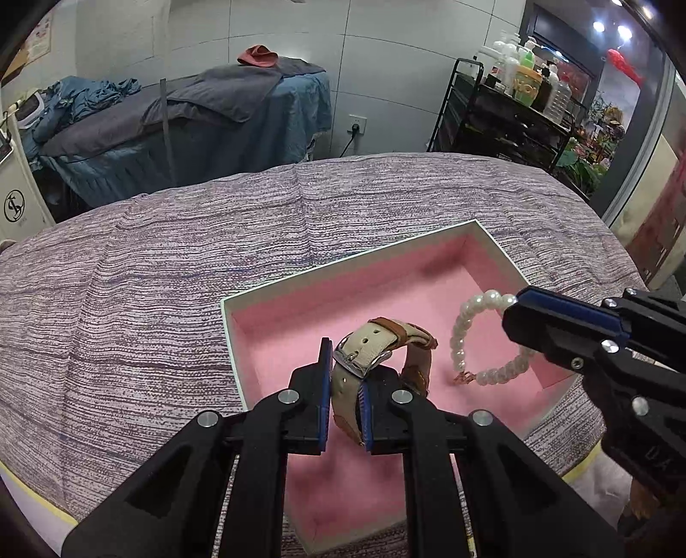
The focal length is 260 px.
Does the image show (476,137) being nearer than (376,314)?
No

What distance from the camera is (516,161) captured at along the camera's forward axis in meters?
0.627

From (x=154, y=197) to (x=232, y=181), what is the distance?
11.4cm

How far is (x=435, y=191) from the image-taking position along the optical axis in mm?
285

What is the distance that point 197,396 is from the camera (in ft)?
0.484

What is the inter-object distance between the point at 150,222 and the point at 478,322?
1.138 feet

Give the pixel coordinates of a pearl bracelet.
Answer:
[461, 335]

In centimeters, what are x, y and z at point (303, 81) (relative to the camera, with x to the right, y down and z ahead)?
(-11.8, -58.6, 62.5)

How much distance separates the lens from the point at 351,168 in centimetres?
31.2

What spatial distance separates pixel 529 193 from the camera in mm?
305

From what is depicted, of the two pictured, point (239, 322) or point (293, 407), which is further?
point (239, 322)

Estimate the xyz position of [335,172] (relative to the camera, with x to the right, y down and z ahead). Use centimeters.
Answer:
(-0.9, -12.7, 30.4)

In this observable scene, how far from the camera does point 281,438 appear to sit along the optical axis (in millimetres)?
62

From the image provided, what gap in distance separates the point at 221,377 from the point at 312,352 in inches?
2.65

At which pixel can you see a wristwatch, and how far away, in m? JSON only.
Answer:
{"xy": [377, 356], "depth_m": 0.091}

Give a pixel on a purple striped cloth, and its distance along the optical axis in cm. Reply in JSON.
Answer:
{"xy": [150, 275], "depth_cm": 19.7}

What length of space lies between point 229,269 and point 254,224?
0.058 meters

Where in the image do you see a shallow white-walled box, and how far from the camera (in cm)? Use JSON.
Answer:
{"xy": [352, 262], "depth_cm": 16.6}

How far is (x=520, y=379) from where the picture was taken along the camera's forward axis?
6.30 inches

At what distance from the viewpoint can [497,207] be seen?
275mm
